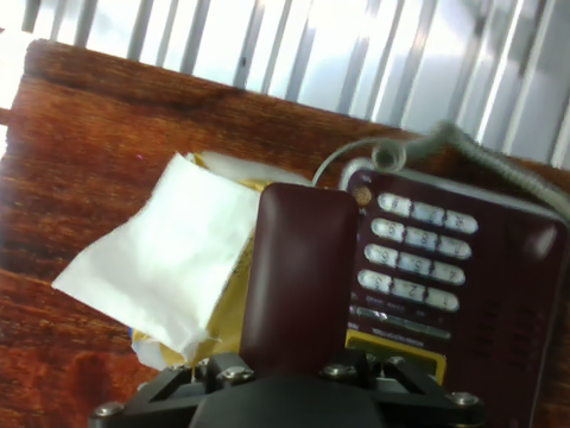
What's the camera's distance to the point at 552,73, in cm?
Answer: 39.1 cm
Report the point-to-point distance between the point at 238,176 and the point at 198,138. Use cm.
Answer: 9.5 cm
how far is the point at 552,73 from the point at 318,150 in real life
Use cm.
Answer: 18.1 cm
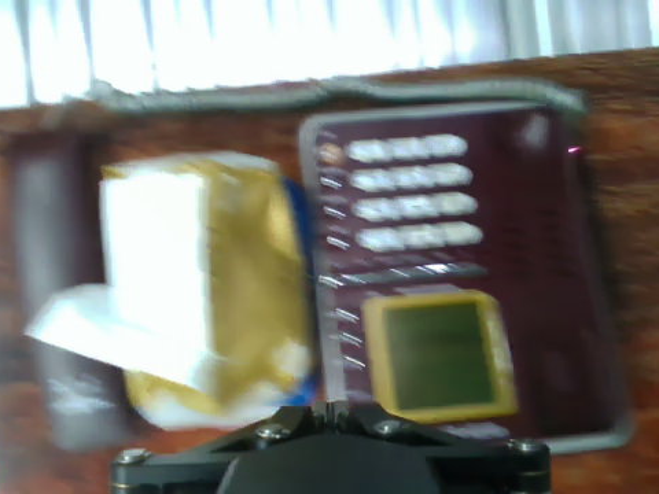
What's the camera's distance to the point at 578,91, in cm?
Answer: 40.9 cm
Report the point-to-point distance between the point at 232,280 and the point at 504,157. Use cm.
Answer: 18.0 cm
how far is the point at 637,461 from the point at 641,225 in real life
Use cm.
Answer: 15.4 cm
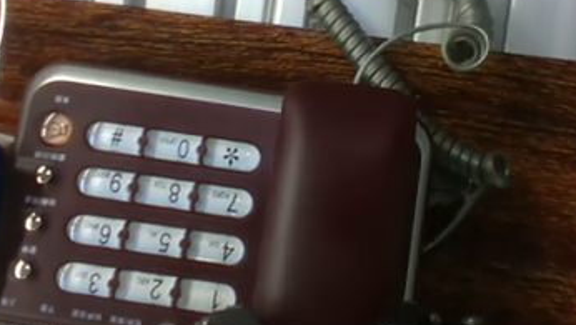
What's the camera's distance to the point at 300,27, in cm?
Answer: 32.6 cm
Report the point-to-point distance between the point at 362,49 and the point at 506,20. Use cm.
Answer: 6.5 cm
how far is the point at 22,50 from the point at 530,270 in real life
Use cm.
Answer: 24.0 cm
